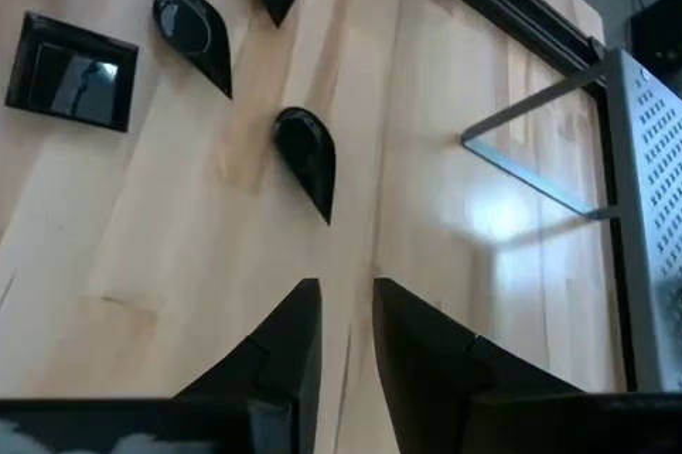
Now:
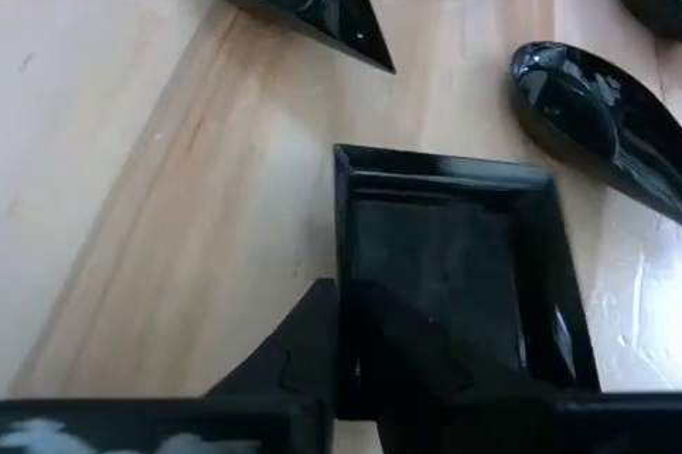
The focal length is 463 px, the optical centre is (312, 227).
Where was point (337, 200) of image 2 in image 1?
[35, 40]
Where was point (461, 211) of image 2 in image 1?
[97, 55]
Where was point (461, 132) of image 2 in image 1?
[122, 26]
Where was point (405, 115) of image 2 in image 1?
[91, 12]
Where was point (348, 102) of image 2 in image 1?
[59, 0]
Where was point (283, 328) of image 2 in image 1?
on the gripper
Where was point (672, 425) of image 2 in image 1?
on the gripper
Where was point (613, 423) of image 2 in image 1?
on the gripper
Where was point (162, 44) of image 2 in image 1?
out of view
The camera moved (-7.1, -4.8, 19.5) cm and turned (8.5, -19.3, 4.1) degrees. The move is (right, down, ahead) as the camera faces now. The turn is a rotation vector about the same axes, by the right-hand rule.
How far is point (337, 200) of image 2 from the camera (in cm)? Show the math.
Same point in image 1: (35, 40)
Lens distortion: small
Corrected for the turn = (35, 40) rotated by (-8.5, 19.3, -4.1) degrees = (216, 146)
Disparity in x = 216 - 337 = -121 px
Pixels from centre = 216 - 312 = -96 px
Depth = (focal length * move right - pixels from centre * move ahead) / disparity = (463 * (-7.1) - (-96) * 19.5) / (-121) = (-3287.3 - (-1872)) / (-121) = -1415.3 / (-121) = 11.7 cm
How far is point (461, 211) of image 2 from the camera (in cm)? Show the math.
Same point in image 1: (97, 55)
Lens distortion: small
Corrected for the turn = (97, 55) rotated by (-8.5, 19.3, -4.1) degrees = (263, 150)
Disparity in x = 263 - 461 = -198 px
Pixels from centre = 263 - 312 = -49 px
Depth = (focal length * move right - pixels from centre * move ahead) / disparity = (463 * (-7.1) - (-49) * 19.5) / (-198) = (-3287.3 - (-955.5)) / (-198) = -2331.8 / (-198) = 11.8 cm
